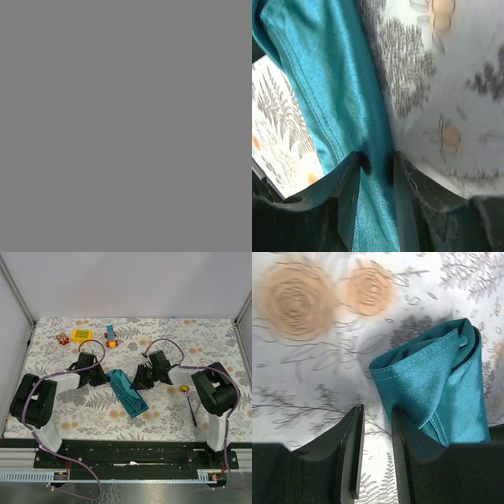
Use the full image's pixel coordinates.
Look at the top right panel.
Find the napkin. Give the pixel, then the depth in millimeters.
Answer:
[329, 74], 148 millimeters

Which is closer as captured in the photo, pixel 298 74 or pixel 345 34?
pixel 345 34

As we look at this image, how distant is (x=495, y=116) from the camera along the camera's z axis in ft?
0.328

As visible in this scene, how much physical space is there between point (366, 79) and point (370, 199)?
83mm

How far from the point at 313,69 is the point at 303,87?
0.019 metres

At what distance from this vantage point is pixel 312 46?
149mm

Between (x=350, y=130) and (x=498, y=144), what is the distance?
86 mm

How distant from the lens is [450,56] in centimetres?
10.4

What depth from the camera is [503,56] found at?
0.090 metres

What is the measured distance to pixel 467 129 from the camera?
0.111m

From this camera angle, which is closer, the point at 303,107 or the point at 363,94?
the point at 363,94

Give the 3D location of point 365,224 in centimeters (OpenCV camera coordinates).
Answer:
(-1.0, 7.6, 18.1)

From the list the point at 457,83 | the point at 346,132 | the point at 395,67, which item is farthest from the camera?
the point at 346,132

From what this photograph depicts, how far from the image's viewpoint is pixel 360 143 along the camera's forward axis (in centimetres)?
15.0

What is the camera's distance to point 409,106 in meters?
0.131

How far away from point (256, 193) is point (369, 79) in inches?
16.63

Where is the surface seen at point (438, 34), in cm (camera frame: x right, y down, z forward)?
(2.7, -4.0, 10.5)

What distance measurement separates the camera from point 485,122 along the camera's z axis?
0.104m
